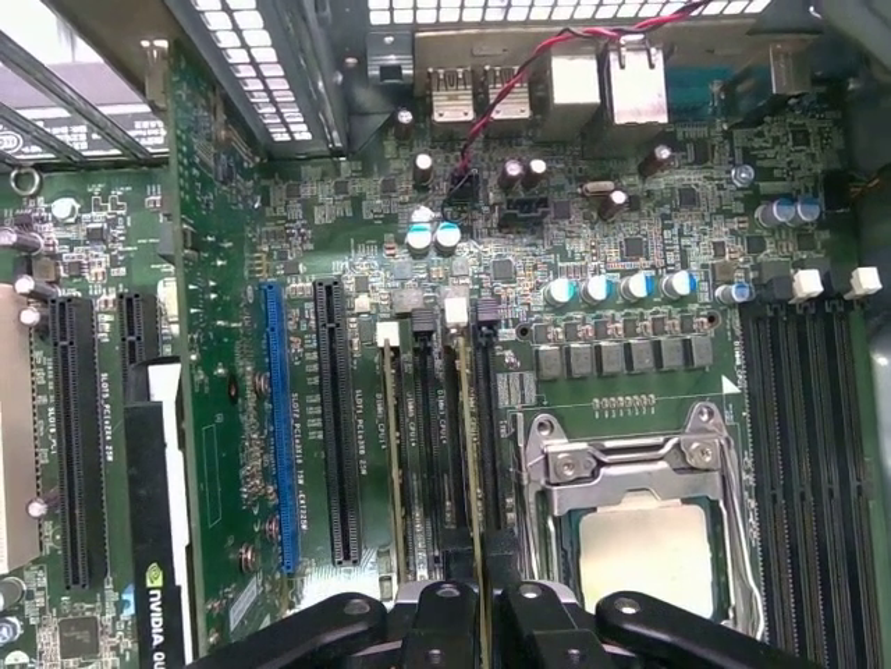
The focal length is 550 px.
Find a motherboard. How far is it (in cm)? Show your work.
Location: (526, 368)
Opposite edges: (17, 359), (865, 357)
Span in the image = sqrt((865 - 17)**2 + (359 - 357)**2) = 848 px
Physical span ~ 28.2 cm
Depth = focal length * physical span / span in the image = 550 * 28.2 / 848 = 18.3 cm
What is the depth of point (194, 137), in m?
0.119
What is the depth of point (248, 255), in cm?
15.4
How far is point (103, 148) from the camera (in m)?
0.171
